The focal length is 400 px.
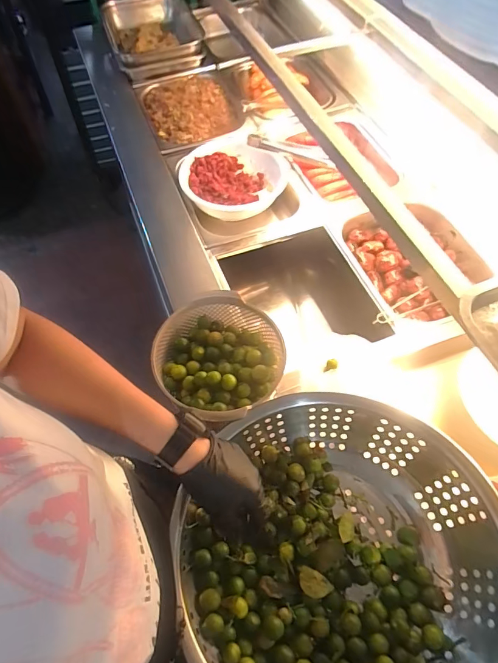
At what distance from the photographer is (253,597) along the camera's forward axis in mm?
462

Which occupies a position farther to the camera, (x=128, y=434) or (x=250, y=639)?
(x=250, y=639)

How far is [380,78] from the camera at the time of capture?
114.3 cm

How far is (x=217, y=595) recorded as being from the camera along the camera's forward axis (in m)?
0.446

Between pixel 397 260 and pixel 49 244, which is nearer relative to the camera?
pixel 397 260

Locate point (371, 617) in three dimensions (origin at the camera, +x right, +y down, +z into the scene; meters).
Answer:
(0.140, 0.336, 0.452)

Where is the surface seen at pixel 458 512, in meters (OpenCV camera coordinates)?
(0.255, 0.226, 0.496)

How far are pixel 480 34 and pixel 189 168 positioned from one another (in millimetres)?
751

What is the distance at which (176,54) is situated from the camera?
1.167 meters

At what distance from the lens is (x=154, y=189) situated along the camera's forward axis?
3.347ft

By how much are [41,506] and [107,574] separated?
0.080 meters

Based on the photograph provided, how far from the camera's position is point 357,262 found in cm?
85.6

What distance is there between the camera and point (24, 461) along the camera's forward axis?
0.218 metres

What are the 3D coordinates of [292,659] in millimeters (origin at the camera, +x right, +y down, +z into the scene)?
(47, 367, 421)

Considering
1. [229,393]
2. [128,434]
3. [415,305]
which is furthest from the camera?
[415,305]

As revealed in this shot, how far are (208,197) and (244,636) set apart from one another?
32.91 inches

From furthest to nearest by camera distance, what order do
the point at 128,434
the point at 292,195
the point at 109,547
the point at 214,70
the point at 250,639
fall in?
the point at 214,70 → the point at 292,195 → the point at 250,639 → the point at 128,434 → the point at 109,547

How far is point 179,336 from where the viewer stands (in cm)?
63.3

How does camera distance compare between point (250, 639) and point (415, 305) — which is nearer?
point (250, 639)

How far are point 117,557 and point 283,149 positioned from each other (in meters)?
0.944

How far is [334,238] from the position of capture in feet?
2.958

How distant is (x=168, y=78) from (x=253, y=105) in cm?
30.0

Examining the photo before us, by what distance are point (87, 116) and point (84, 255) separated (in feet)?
2.094
